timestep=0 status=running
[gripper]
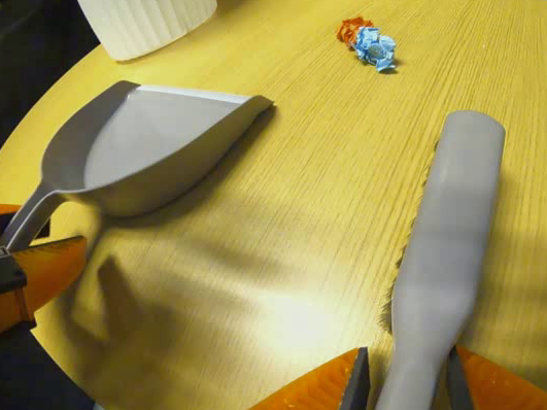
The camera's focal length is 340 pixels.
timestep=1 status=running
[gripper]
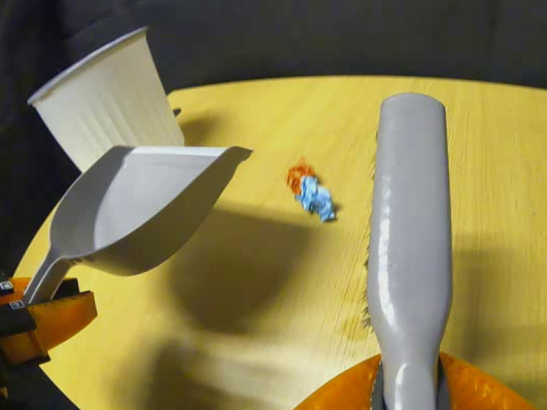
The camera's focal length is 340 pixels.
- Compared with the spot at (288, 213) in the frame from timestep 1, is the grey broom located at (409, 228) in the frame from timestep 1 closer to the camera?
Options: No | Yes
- Yes
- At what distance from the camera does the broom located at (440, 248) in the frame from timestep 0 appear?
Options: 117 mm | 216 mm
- 117 mm
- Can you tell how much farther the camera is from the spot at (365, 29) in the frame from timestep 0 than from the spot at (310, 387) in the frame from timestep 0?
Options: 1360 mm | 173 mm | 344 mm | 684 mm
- 173 mm
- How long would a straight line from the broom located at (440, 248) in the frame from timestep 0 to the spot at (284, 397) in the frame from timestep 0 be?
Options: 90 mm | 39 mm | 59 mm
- 90 mm
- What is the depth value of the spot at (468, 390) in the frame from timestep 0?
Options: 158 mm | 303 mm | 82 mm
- 82 mm
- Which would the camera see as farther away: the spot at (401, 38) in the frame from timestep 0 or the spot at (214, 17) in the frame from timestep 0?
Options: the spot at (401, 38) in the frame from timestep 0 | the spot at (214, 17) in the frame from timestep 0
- the spot at (214, 17) in the frame from timestep 0
